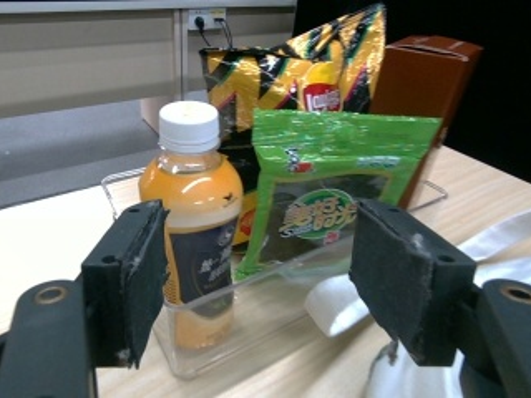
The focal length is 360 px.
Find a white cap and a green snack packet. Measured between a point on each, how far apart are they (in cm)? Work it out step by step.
White cap: pixel (188, 116), depth ~ 18.2 cm
Green snack packet: pixel (339, 158), depth ~ 22.9 cm
Gap in the image plane ~ 9.2 cm
Depth gap = 22.9 - 18.2 = 4.7 cm
Distance = sqrt(gap in the image plane**2 + depth gap**2) = sqrt(9.2**2 + 4.7**2) = 10.3 cm
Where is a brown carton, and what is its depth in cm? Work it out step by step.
Position in the image: (428, 62)
Edge pixels: (381, 65), (459, 98)
Size in pixels = sqrt((459 - 381)**2 + (98 - 65)**2) = 85 px
Physical size ~ 5.5 cm
Depth = focal length * physical size / size in pixels = 360 * 5.5 / 85 = 23.3 cm
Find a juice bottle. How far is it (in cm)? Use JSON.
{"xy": [189, 178], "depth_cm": 19.1}
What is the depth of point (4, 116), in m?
1.344
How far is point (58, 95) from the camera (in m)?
1.403
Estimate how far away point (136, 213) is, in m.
0.092
